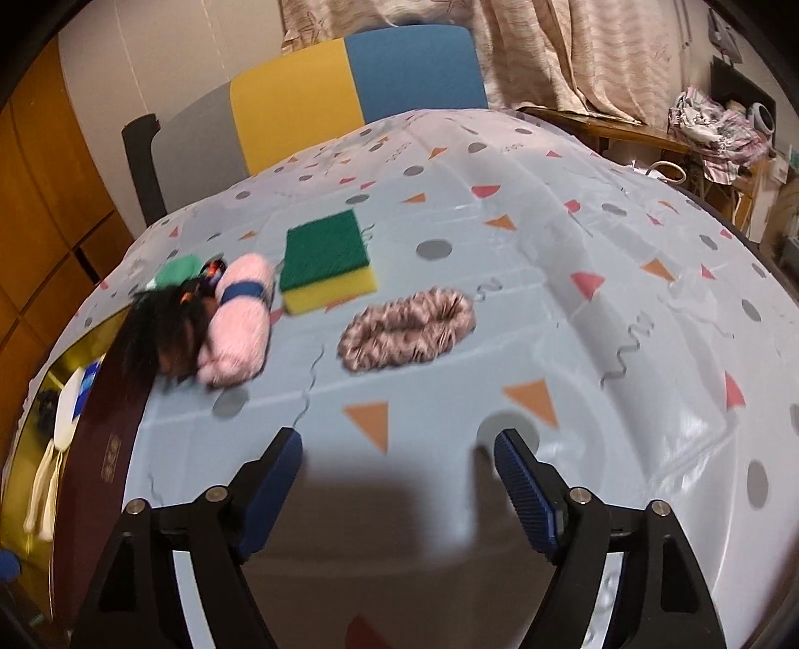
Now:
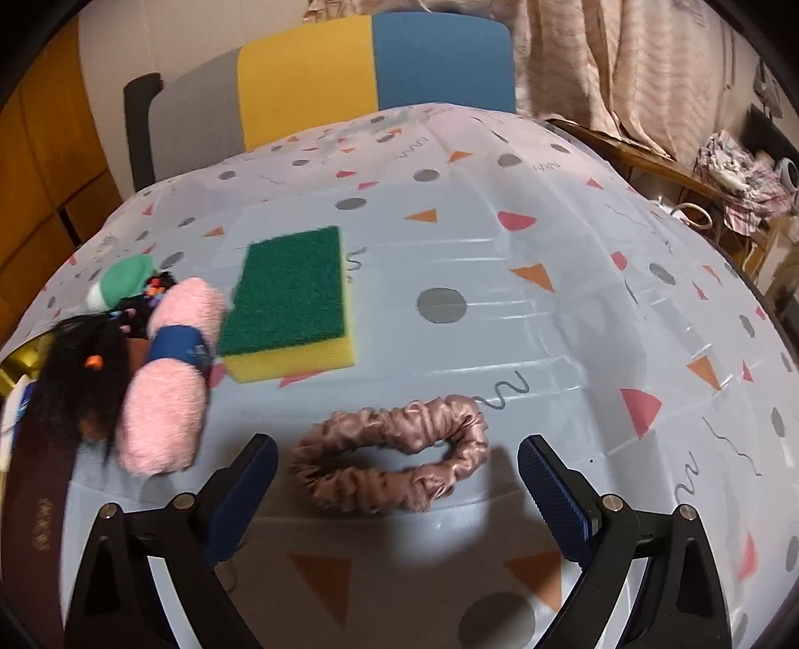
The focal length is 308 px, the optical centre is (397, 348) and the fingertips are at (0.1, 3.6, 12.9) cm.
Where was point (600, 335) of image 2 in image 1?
[552, 247]
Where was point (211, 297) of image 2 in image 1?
[264, 264]
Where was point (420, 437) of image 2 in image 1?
[426, 312]
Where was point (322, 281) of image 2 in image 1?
[348, 239]
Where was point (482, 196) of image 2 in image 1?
[459, 178]
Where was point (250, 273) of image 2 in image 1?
[293, 243]
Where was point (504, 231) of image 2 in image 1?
[477, 199]
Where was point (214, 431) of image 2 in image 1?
[276, 349]
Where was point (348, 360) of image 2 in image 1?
[372, 287]
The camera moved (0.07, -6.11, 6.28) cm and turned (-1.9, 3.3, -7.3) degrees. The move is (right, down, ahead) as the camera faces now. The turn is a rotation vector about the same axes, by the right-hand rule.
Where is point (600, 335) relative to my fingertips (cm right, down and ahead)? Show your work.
Same point in image 1: (552, 247)
Lens distortion: too large to triangulate
Depth ≈ 14.8 cm
Right of the camera ≈ 11.6 cm
Down from the camera ≈ -0.7 cm
Offset = (right, down, depth) - fingertips = (11.6, -0.7, 14.8) - (0.1, 3.6, 12.9) = (11.5, -4.3, 1.9) cm
Between the fingers? no
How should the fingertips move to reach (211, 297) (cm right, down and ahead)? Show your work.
Same point in image 1: (264, 264)
Lens distortion: too large to triangulate
Depth ≈ 15.9 cm
Right of the camera ≈ -11.1 cm
Down from the camera ≈ -3.1 cm
Offset = (right, down, depth) - fingertips = (-11.1, -3.1, 15.9) - (0.1, 3.6, 12.9) = (-11.2, -6.7, 3.0) cm
Between the fingers? no
